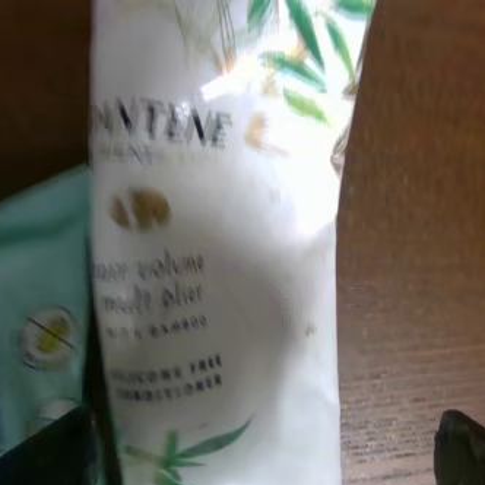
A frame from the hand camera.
- The white pouch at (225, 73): lateral and vertical shift needed to align the TCP?
- Shift it 7 millimetres left and 66 millimetres up.
- Looking down the gripper's axis, how far ahead of the tips is the white pouch?
- Estimated 21 millimetres.
